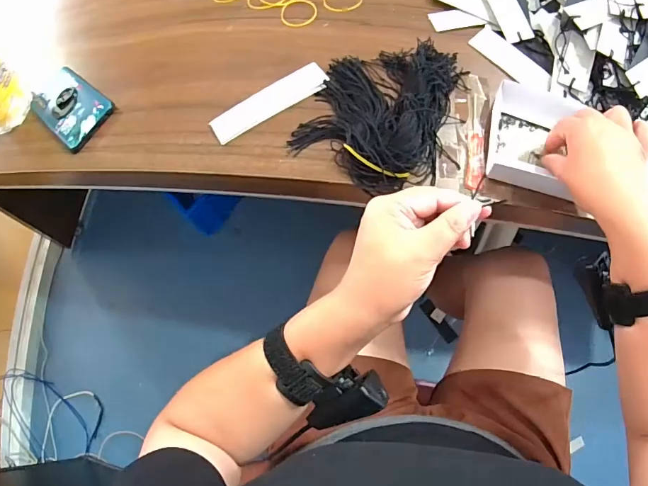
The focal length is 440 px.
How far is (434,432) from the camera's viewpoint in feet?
1.42

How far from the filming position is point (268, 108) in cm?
42.5

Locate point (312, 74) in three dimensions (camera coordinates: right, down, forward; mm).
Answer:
(-17, -176, 437)

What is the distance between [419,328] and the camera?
1.07 m

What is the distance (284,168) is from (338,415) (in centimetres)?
22.6

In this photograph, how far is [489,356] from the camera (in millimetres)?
490

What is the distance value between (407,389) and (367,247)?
306 millimetres

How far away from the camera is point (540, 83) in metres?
0.41

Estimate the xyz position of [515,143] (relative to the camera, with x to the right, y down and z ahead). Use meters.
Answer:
(0.184, -0.102, 0.394)

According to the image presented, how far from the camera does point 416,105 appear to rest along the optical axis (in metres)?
0.40

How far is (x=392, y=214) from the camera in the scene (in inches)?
11.45

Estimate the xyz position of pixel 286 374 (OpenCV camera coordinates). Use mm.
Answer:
(-29, 96, 313)

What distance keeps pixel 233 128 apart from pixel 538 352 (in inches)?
17.15

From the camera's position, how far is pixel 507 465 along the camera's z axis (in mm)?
248

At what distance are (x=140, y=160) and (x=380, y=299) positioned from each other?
30.3 centimetres

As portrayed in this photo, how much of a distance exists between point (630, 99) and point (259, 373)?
464mm

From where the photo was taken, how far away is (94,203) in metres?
1.25
